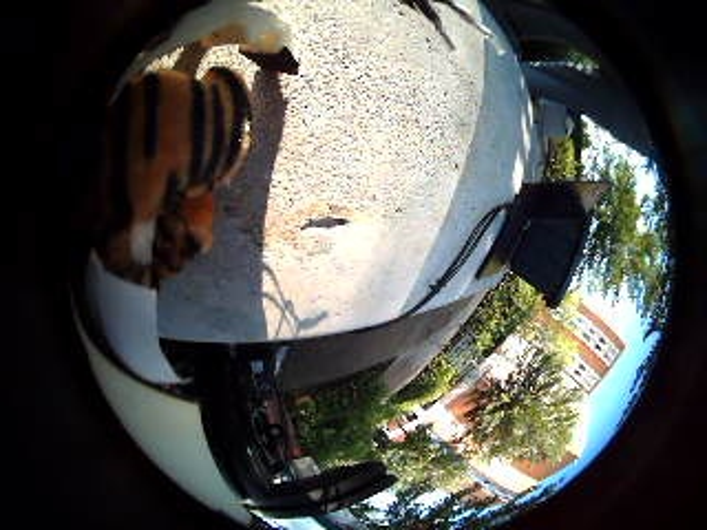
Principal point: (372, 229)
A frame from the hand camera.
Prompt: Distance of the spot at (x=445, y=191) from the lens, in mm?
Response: 146

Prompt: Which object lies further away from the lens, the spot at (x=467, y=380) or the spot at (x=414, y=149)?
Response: spot at (x=467, y=380)

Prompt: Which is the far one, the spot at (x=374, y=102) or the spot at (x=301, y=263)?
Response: spot at (x=301, y=263)

